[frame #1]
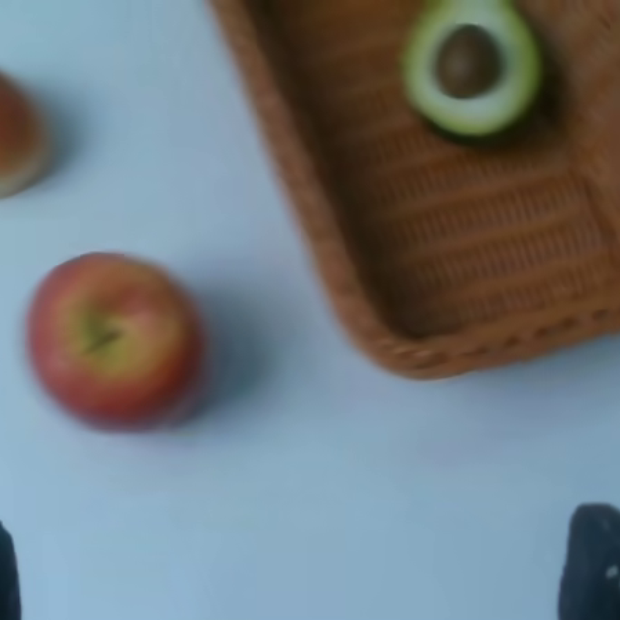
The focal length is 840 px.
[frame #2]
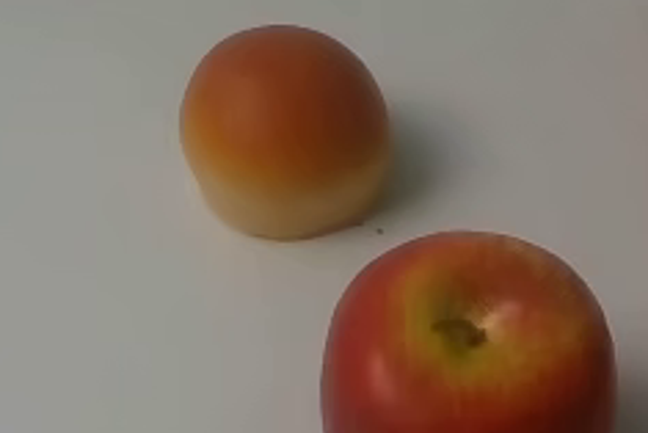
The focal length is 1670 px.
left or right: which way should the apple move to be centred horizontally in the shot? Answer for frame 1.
Right
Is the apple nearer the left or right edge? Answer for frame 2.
Right
